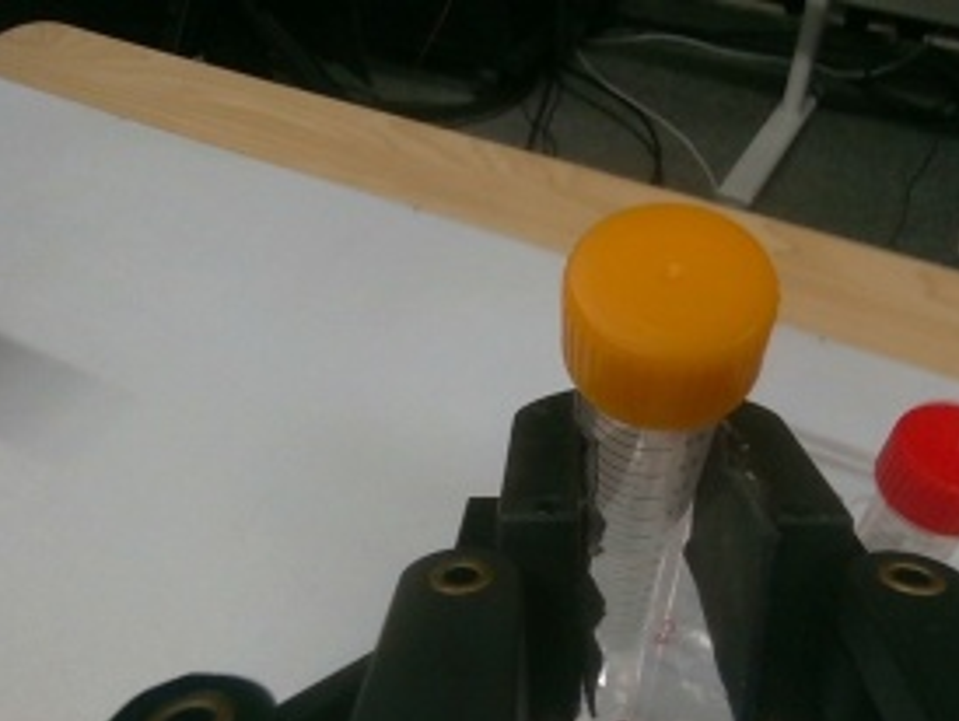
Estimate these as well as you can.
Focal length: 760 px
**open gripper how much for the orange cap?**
1.6 cm.

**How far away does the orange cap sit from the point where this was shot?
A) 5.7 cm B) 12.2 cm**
A)

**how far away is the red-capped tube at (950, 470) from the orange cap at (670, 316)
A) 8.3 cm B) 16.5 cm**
A)

